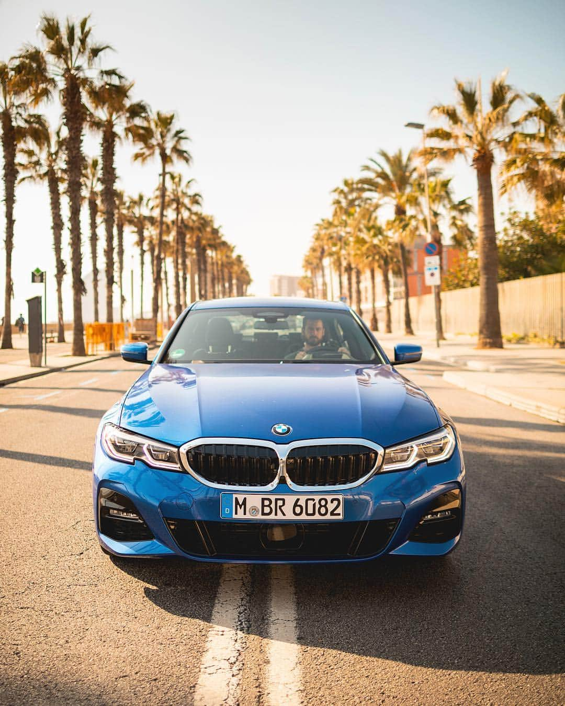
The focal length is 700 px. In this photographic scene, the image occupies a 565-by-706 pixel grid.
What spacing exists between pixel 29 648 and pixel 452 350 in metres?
22.8

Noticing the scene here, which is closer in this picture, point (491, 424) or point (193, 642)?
point (193, 642)

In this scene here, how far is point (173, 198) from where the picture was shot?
55.9 m

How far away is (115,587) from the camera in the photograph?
11.3 feet

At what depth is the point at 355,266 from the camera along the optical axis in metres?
59.6

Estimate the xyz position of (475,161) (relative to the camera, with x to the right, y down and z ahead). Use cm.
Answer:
(657, -650, 2367)

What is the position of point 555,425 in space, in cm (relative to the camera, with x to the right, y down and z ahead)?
(345, 92, 877)

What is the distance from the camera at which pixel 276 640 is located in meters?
2.82

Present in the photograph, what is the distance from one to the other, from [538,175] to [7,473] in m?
17.2

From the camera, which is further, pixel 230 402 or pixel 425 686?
pixel 230 402

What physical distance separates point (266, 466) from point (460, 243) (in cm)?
3720

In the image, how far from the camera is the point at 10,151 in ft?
95.5

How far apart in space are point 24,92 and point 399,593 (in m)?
27.2

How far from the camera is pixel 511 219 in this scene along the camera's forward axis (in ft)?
135

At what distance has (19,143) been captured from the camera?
29.7 metres

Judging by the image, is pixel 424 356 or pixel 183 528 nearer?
pixel 183 528

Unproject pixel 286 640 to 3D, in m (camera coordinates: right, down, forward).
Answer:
(0.02, 1.17, 2.82)

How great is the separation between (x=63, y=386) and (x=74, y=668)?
41.6ft

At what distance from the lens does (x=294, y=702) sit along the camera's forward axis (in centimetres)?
236

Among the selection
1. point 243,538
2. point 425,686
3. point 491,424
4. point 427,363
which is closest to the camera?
point 425,686

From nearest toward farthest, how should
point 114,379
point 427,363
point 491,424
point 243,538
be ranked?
point 243,538 → point 491,424 → point 114,379 → point 427,363

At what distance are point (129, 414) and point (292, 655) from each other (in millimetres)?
1460

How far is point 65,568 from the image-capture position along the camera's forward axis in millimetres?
3701
